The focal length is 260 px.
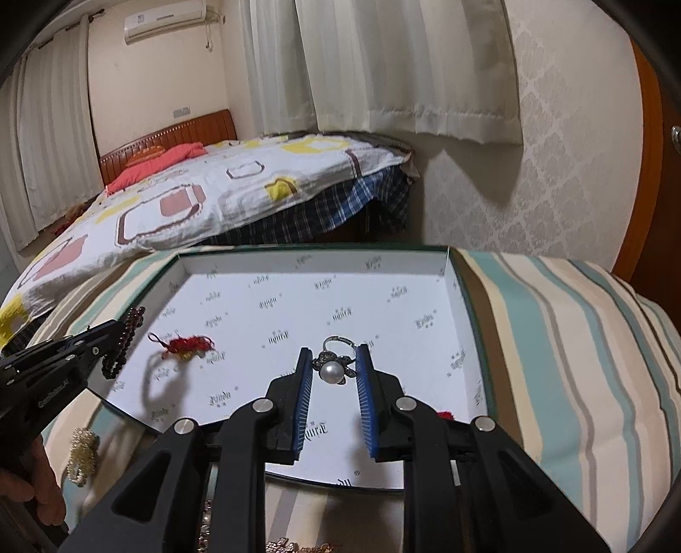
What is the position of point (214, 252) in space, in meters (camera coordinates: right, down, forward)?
(-0.144, -0.048, 0.296)

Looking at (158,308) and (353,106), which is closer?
(158,308)

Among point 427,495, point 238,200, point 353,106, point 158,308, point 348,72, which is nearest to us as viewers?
point 427,495

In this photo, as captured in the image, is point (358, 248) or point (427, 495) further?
point (358, 248)

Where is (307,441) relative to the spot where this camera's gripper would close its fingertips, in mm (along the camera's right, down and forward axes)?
(-17, 60, 19)

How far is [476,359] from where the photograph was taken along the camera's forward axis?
153mm

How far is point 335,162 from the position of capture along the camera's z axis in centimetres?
68.4

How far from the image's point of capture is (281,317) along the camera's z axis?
23.9cm

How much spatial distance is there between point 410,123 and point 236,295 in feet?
2.396

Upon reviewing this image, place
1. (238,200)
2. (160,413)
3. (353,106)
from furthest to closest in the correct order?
(353,106) → (238,200) → (160,413)

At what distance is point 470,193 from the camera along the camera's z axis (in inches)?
26.35

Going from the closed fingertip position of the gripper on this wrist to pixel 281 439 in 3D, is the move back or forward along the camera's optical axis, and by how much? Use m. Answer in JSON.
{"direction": "back", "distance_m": 0.065}

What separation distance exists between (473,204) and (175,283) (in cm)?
78.8

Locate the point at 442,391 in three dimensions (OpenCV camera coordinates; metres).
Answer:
(0.078, 0.070, 0.163)

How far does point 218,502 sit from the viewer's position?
0.130 feet

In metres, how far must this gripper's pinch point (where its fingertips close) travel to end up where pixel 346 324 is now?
0.096

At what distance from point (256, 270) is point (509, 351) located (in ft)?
0.898

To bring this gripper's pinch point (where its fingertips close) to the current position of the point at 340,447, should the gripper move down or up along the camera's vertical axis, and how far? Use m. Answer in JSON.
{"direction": "down", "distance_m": 0.061}

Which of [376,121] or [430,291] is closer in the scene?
[430,291]

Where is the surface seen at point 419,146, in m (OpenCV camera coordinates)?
(0.290, -0.480, 0.731)

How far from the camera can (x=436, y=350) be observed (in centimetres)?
19.0

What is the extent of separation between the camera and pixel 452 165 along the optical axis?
0.673 meters

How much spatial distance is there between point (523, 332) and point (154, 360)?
1.149 feet

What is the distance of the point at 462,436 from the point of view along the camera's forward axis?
6.1 centimetres

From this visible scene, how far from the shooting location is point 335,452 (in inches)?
5.52

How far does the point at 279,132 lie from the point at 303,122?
195 mm

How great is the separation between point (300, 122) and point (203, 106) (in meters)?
1.724
